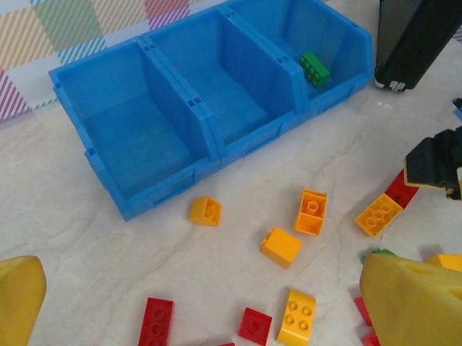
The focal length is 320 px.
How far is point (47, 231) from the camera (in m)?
0.448
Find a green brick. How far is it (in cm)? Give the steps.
Position in the image: (314, 67)
Edge pixels: (301, 56), (326, 84)
Size in the image = √((326 − 301)² + (84 − 56)²) = 38 px
True size ≈ 7.0 cm
Distance from the camera = focal length × true size / size in the image = 320 × 7.0 / 38 = 58.9 cm
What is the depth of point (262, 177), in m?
0.486
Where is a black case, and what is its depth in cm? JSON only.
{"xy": [422, 23], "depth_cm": 45.1}
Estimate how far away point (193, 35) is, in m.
0.550
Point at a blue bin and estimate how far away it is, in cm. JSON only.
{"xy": [164, 189], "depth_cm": 42.4}
